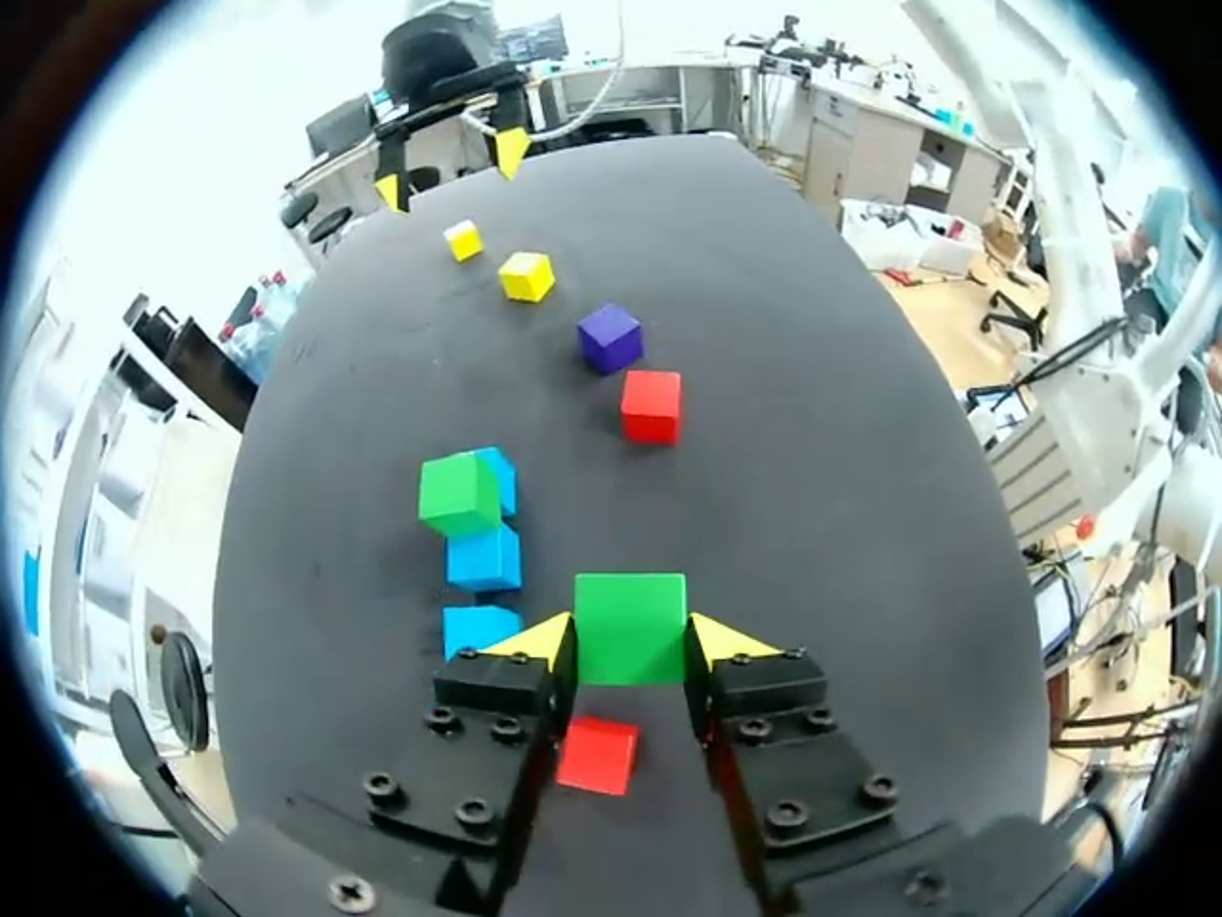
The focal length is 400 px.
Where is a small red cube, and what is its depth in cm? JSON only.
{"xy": [652, 405], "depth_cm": 21.7}
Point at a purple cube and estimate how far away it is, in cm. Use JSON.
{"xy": [608, 333], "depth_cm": 24.5}
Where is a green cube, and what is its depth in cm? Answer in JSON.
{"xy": [631, 616], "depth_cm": 10.6}
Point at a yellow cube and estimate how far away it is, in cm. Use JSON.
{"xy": [527, 277], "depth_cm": 28.7}
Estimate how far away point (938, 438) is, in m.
0.222
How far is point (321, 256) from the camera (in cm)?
172.1
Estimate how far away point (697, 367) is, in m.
0.264
